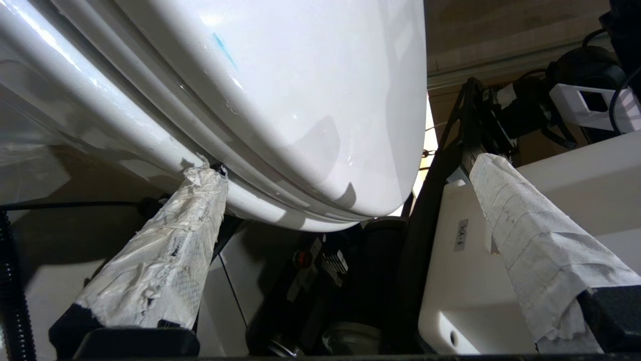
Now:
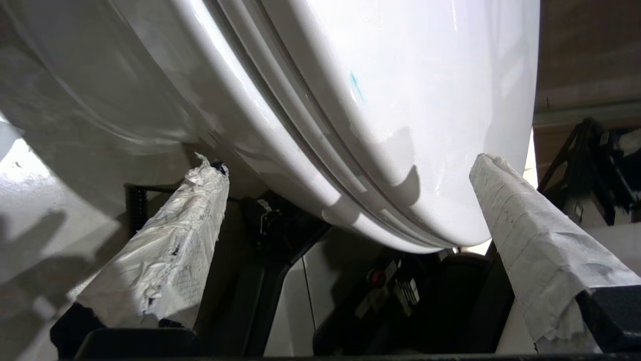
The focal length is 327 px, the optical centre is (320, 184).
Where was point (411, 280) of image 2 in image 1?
[338, 251]
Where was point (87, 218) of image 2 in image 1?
out of view
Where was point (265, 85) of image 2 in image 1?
[96, 57]
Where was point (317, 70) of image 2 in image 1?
[163, 30]
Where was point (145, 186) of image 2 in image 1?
[5, 205]
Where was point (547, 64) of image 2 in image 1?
[432, 30]
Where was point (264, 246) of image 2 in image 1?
hidden
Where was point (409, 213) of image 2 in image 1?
[318, 195]
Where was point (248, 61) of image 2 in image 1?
[59, 22]
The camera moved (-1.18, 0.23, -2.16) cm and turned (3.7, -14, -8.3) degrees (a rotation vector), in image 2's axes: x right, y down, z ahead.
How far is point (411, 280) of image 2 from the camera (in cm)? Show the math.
In image 1: (338, 251)
Lens distortion: small
Corrected for the turn = (338, 251) rotated by (-3.7, 14, 8.3) degrees = (409, 285)
Parallax in y = 285 - 280 = 5 px, too small to triangulate
Depth ~ 64.8 cm
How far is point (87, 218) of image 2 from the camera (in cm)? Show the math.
In image 1: out of view, so can't triangulate
Depth ~ 44.5 cm
